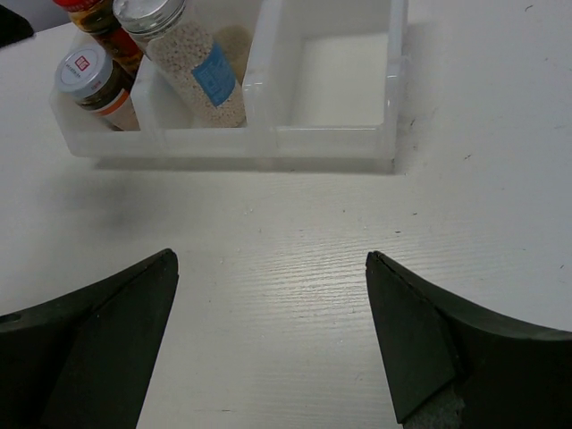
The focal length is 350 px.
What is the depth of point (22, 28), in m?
0.257
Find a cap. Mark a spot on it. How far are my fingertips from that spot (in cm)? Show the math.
Where the fingertips would meet: at (271, 258), depth ≈ 14.9 cm
Cap: at (84, 71), depth ≈ 34.2 cm
Forward = object depth − fingertip depth = 34.2 − 14.9 = 19.3 cm
Right of the fingertips ≈ -19.3 cm
Down from the fingertips ≈ -16.3 cm
Distance = √(forward² + right² + down²) = √(19.3² + (-19.3)² + (-16.3)²) = 31.8 cm
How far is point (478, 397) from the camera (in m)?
0.065
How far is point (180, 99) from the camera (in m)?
0.382
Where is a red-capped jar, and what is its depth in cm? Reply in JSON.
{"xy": [92, 15], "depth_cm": 33.1}
